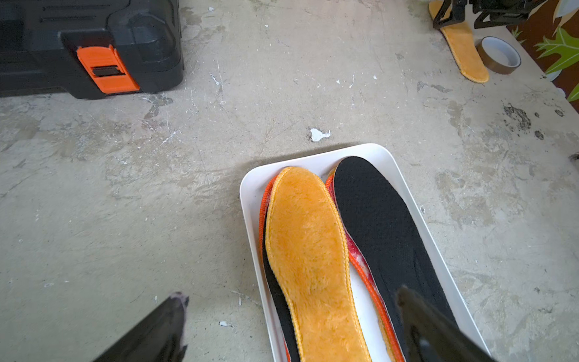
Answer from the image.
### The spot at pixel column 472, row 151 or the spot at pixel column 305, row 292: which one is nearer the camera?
spot at pixel column 305, row 292

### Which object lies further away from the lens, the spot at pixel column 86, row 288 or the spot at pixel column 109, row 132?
spot at pixel column 109, row 132

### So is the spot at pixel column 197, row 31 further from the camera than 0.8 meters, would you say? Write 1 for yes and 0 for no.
0

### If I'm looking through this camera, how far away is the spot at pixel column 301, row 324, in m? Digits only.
0.190

